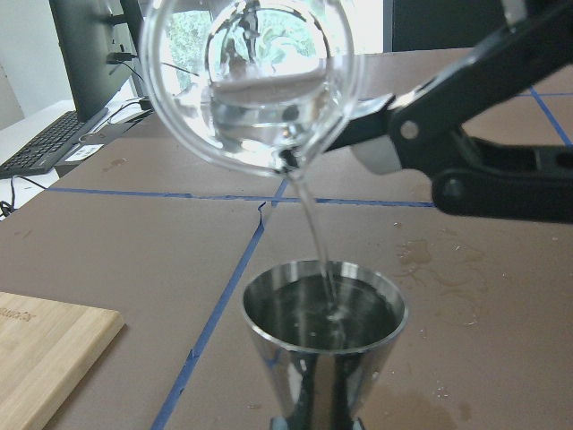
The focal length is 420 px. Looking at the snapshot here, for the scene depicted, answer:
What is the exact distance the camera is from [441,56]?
108.1cm

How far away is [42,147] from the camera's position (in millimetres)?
1101

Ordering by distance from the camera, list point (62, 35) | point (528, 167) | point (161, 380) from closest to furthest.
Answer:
point (528, 167) → point (161, 380) → point (62, 35)

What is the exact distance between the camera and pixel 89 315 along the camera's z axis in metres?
0.398

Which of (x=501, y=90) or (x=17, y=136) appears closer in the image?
(x=501, y=90)

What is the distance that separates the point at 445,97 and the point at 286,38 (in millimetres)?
42

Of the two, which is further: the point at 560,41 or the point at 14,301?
the point at 14,301

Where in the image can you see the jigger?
(324,333)

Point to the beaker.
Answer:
(250, 81)

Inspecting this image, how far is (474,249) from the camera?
1.441 feet

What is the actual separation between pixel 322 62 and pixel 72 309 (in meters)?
0.395

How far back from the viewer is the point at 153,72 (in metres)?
0.102

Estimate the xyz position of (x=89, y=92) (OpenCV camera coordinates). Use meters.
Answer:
(-0.412, -0.259, 0.865)

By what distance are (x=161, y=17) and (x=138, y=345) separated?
1.135 ft

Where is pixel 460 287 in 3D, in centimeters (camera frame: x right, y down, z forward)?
(16.6, 6.7, 39.8)

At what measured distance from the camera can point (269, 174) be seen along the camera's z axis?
108 millimetres

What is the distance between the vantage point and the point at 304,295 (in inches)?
5.50

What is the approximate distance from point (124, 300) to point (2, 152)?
0.992 m

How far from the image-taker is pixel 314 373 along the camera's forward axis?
0.105 metres
